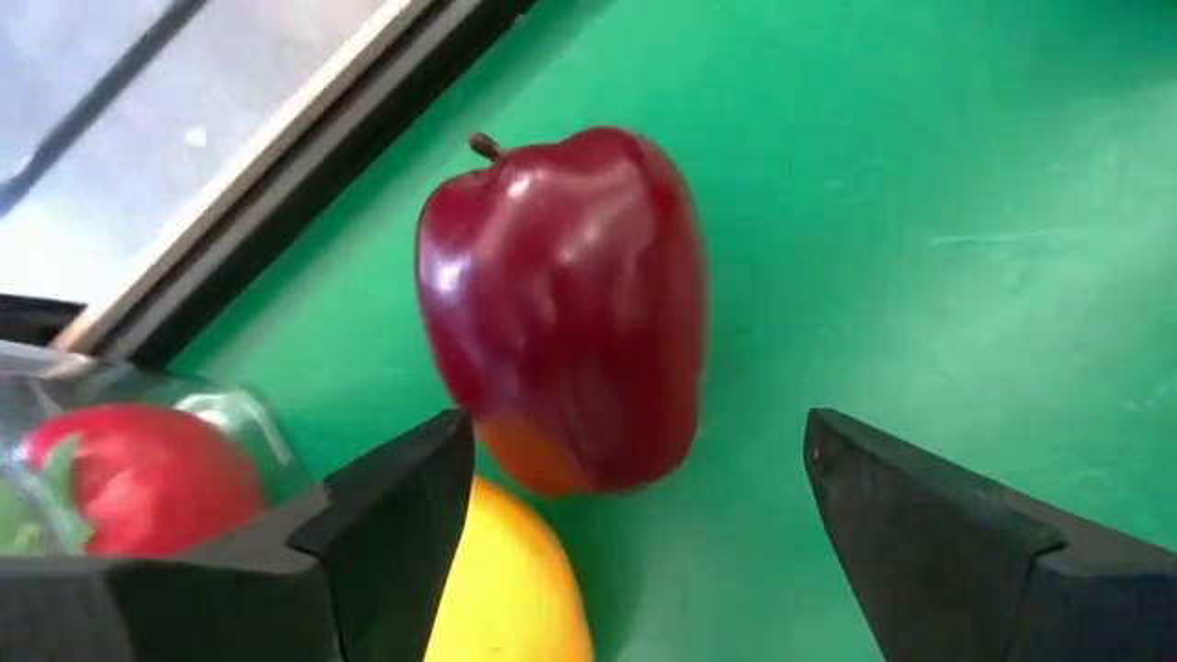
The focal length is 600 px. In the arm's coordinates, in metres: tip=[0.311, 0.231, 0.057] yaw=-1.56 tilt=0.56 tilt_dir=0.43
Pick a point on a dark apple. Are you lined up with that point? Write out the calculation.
Dark apple: pixel (565, 302)
Going straight down, the gripper lands at: (657, 440)
Gap right in the image ≈ -0.013 m
Gap up in the image ≈ 0.024 m
Image right, in the arm's axes = (cos(yaw), sin(yaw)) = (cos(-1.56), sin(-1.56)) = (0.011, -1.000)
Image up, in the arm's axes = (-sin(yaw), cos(yaw)) = (1.000, 0.011)
Move = gap right × image right + gap up × image up = -0.013 × (0.011, -1.000) + 0.024 × (1.000, 0.011) = (0.024, 0.013) m
Goal = tip + move = (0.311, 0.231) + (0.024, 0.013) = (0.335, 0.244) m
Length of the move = √(0.024² + 0.013²) = 0.027 m
Lined up (within 0.02 m)? 0.027 ≥ 0.02, so no
